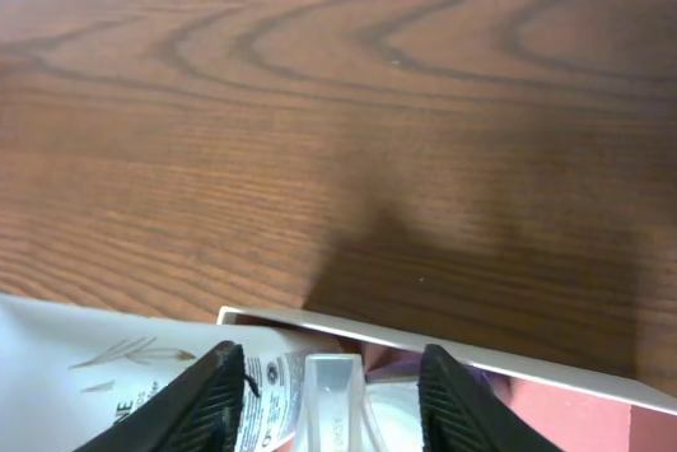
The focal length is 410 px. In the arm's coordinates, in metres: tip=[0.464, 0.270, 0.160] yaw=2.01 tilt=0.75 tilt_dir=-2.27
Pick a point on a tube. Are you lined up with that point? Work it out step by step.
Tube: at (51, 368)
Going straight down, the gripper lands at: (430, 347)
Offset right in the picture ≈ -0.053 m
Offset up in the picture ≈ 0.003 m
Picture right, in the arm's axes = (cos(yaw), sin(yaw)) = (cos(2.01), sin(2.01)) = (-0.425, 0.905)
Picture up, in the arm's axes = (-sin(yaw), cos(yaw)) = (-0.905, -0.425)
Move = offset right × picture right + offset up × picture up = -0.053 × (-0.425, 0.905) + 0.003 × (-0.905, -0.425) = (0.020, -0.049) m
Goal = tip + move = (0.464, 0.270) + (0.020, -0.049) = (0.484, 0.221) m
Length of the move = √(0.020² + (-0.049)²) = 0.053 m
Lined up (within 0.02 m)? 0.053 ≥ 0.02, so no
